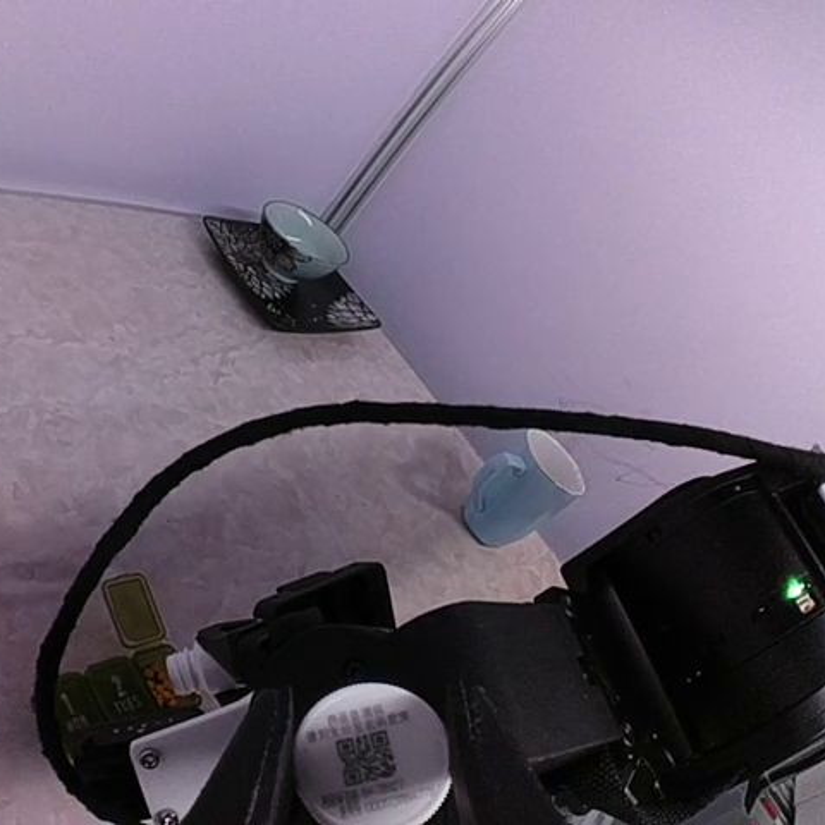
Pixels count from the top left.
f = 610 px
Need depth of the white cap at pixel 372,760 from the camera.
Approximately 77 millimetres.

Need depth of the pale blue mug at pixel 521,488 from the camera.
Approximately 554 millimetres.

Check the length of the pale blue mug at pixel 521,488.
That's around 126 millimetres.

